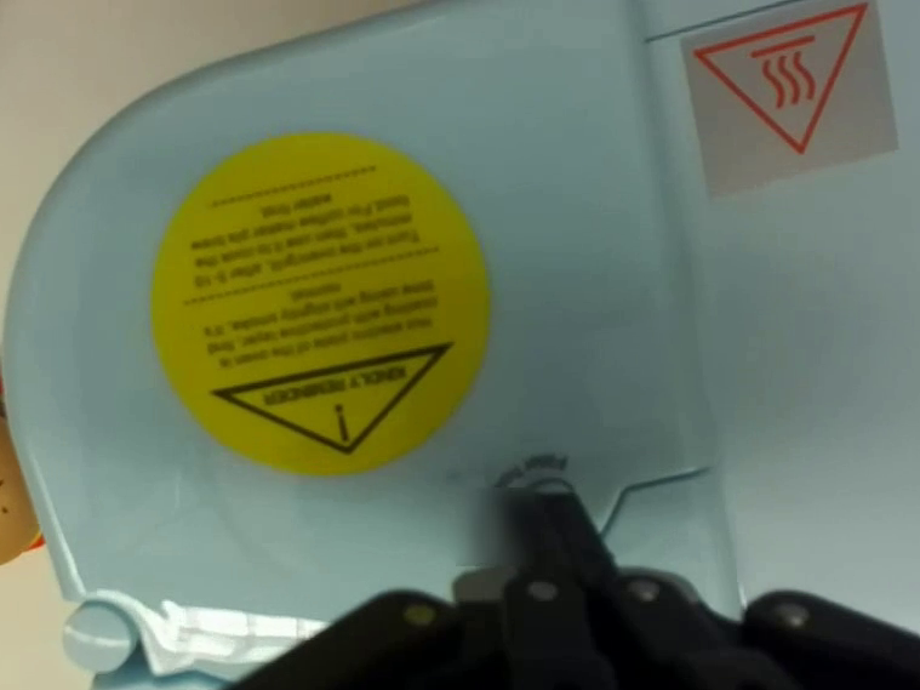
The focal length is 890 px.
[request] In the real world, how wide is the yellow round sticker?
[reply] 6.5 centimeters
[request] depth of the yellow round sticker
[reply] 16.9 centimeters
